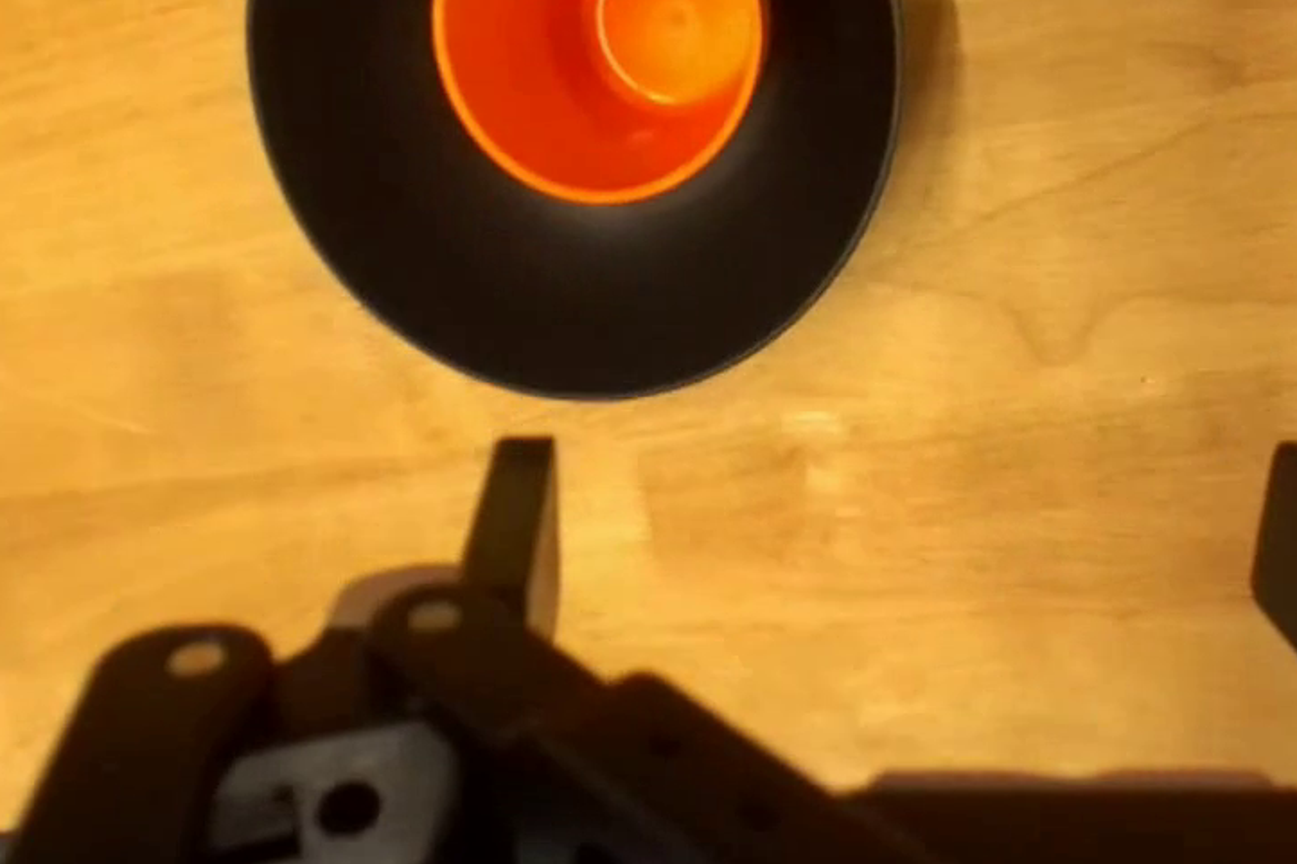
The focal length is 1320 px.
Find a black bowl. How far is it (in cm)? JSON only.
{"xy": [582, 300], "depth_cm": 36.1}
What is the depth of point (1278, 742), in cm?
39.3
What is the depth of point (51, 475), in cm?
48.4
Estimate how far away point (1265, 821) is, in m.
0.092
